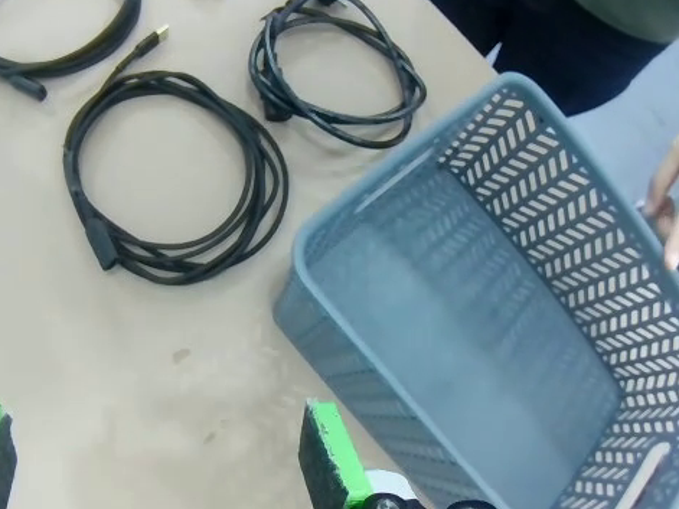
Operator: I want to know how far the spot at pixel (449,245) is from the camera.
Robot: It's 41.6 centimetres away.
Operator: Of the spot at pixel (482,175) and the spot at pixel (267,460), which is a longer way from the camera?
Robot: the spot at pixel (482,175)
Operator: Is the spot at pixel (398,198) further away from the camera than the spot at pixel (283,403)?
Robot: Yes
